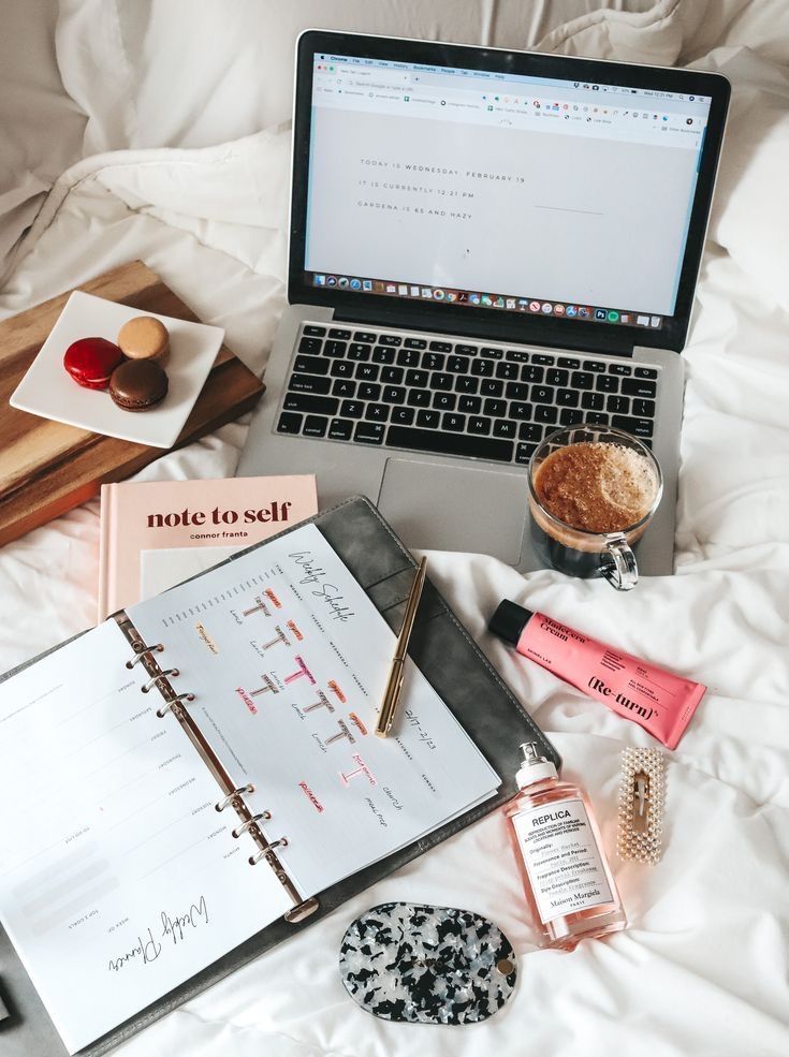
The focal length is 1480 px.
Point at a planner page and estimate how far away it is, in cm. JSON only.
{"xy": [315, 708], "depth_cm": 94.0}
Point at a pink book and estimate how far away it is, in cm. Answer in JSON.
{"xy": [187, 528], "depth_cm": 101.8}
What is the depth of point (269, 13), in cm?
110.6
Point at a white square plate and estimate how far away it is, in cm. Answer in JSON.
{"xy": [99, 404], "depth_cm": 105.6}
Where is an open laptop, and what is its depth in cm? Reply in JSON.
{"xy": [483, 275], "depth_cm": 110.4}
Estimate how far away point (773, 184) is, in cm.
106.9
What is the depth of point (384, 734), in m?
0.929
